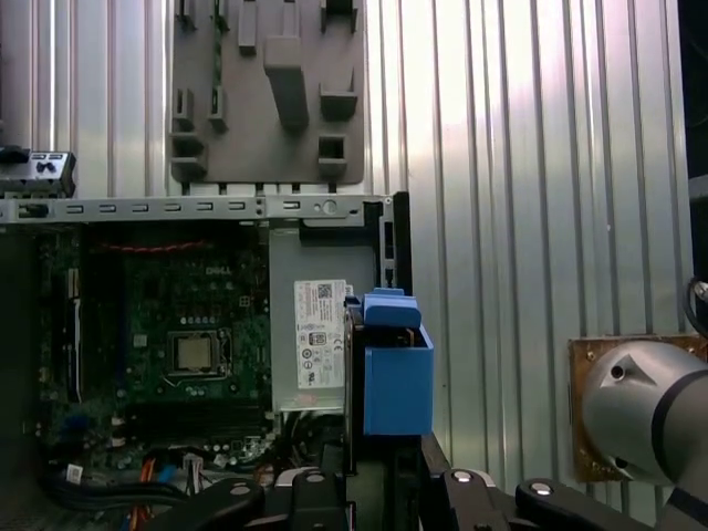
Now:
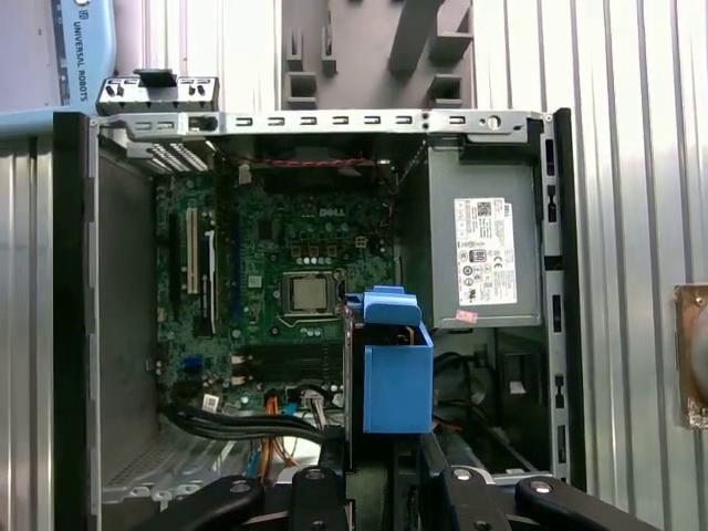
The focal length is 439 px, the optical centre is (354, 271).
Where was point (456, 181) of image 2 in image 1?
[296, 264]
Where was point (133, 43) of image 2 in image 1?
[21, 97]
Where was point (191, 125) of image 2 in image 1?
[21, 213]
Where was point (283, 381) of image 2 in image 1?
[168, 439]
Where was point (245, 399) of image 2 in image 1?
[128, 459]
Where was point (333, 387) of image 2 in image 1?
[216, 447]
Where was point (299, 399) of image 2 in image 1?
[180, 460]
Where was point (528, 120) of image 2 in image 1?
[365, 203]
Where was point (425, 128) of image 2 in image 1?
[258, 214]
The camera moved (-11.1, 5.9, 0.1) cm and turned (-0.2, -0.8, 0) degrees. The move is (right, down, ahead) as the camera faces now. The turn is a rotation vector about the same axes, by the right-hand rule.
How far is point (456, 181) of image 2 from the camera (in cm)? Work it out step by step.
Same point in image 1: (296, 264)
Lens distortion: small
Corrected for the turn = (296, 264) rotated by (0.2, 0.8, 0) degrees = (302, 262)
Parallax in x = 302 − 456 = -154 px
Pixels from centre = 302 − 354 = -52 px
Depth = (focal length × move right − pixels from centre × move ahead) / parallax = (439 × (-11.1) − (-52) × 0.1) / (-154) = (-4872.9 − (-5.2)) / (-154) = -4867.7 / (-154) = 31.6 cm
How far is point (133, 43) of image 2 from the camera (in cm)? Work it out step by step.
Same point in image 1: (21, 97)
Lens distortion: small
Corrected for the turn = (21, 97) rotated by (0.2, 0.8, 0) degrees = (30, 97)
Parallax in x = 30 − 133 = -103 px
Pixels from centre = 30 − 354 = -324 px
Depth = (focal length × move right − pixels from centre × move ahead) / parallax = (439 × (-11.1) − (-324) × 0.1) / (-103) = (-4872.9 − (-32.4)) / (-103) = -4840.5 / (-103) = 47.0 cm
